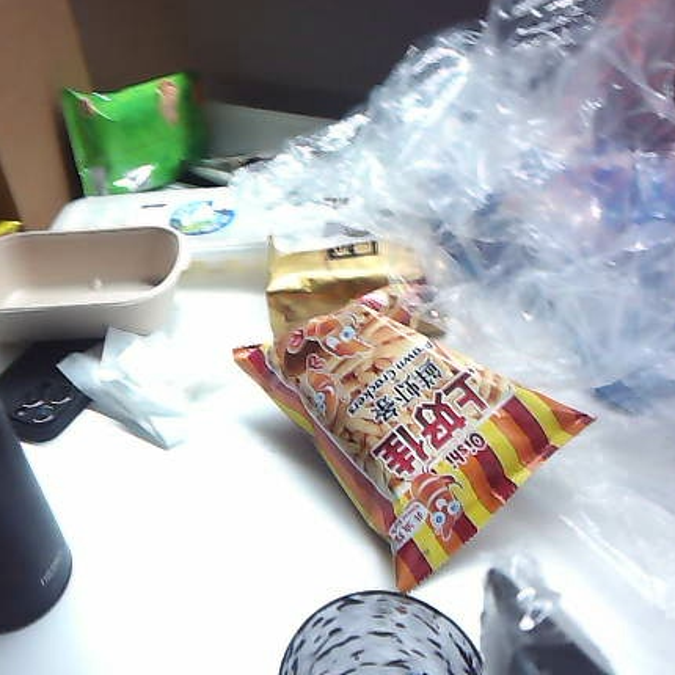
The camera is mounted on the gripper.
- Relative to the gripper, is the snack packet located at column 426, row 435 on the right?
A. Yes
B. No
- A. Yes
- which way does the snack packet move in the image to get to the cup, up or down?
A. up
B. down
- B. down
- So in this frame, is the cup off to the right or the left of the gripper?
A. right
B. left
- A. right
